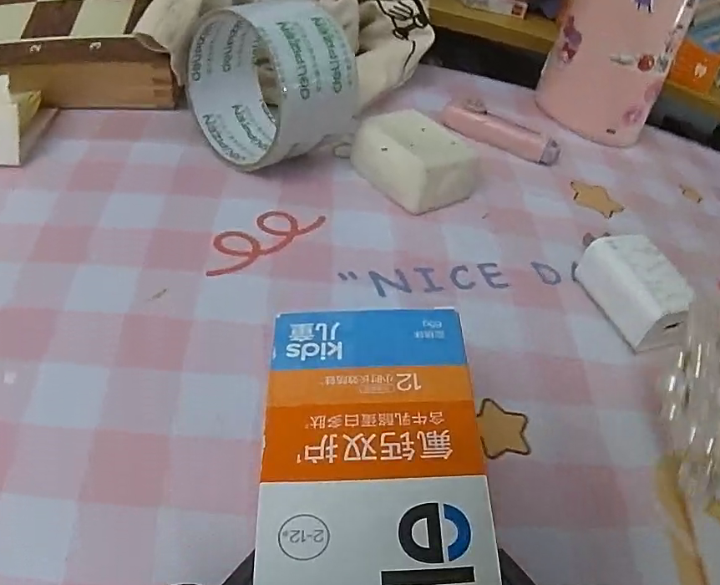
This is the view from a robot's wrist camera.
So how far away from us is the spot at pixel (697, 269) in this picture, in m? 0.332m
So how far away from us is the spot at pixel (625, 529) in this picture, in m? 0.193m
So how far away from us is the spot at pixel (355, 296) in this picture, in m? 0.253m
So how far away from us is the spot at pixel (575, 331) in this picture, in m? 0.265m
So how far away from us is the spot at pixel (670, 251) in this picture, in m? 0.338m
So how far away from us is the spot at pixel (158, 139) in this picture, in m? 0.319m
